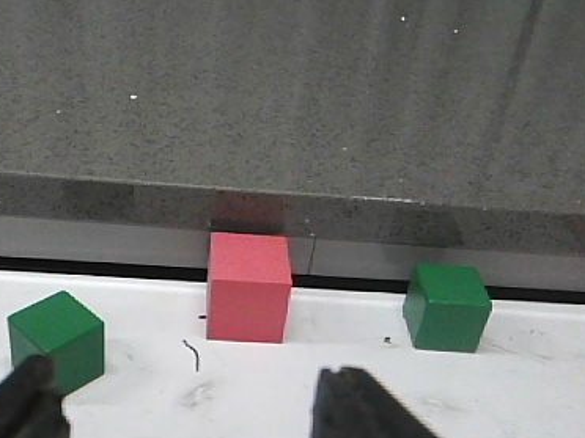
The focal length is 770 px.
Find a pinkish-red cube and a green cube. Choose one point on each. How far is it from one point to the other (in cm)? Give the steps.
Pinkish-red cube: pixel (250, 280), depth ≈ 55.8 cm
Green cube: pixel (57, 328), depth ≈ 52.0 cm
Offset in the image plane ≈ 13.6 cm
Depth offset = 55.8 − 52.0 = 3.8 cm
Total distance = √(offset in the image plane² + depth offset²) = √(13.6² + 3.8²) = 14.1 cm
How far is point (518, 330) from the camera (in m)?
0.627
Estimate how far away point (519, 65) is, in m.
0.851
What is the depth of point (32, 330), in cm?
51.7
